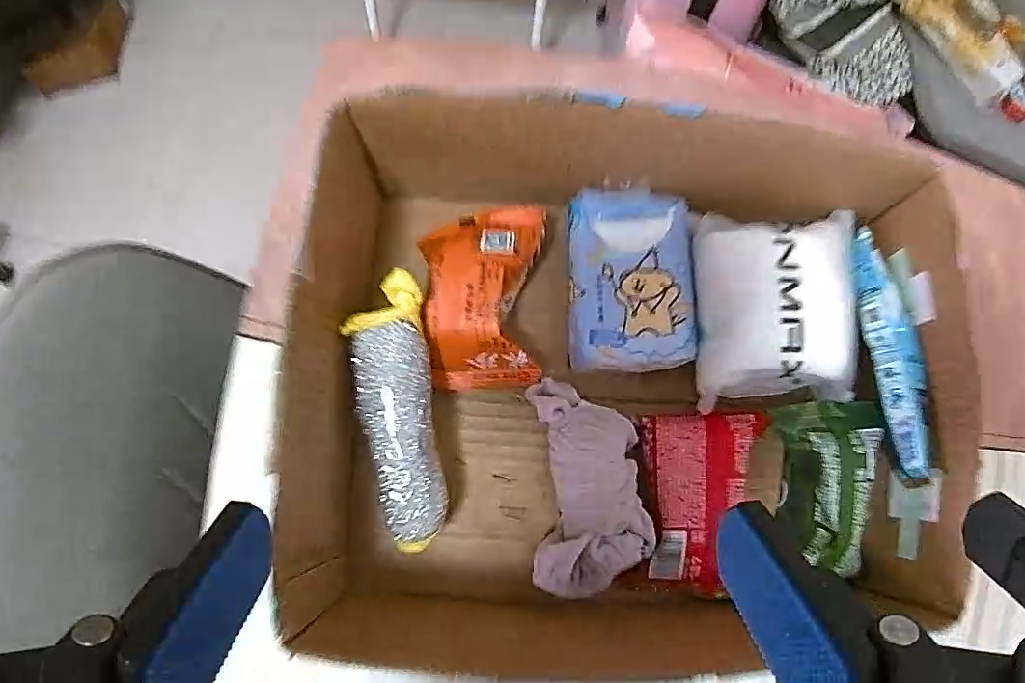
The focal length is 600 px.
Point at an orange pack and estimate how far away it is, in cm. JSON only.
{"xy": [476, 298], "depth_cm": 31.8}
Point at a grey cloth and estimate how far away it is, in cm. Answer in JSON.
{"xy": [588, 491], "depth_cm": 30.9}
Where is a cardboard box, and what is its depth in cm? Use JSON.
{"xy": [332, 356], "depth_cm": 30.2}
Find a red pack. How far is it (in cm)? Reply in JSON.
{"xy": [690, 481], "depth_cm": 30.7}
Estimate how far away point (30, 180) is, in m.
1.264
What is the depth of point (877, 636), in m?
0.069
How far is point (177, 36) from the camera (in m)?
1.333
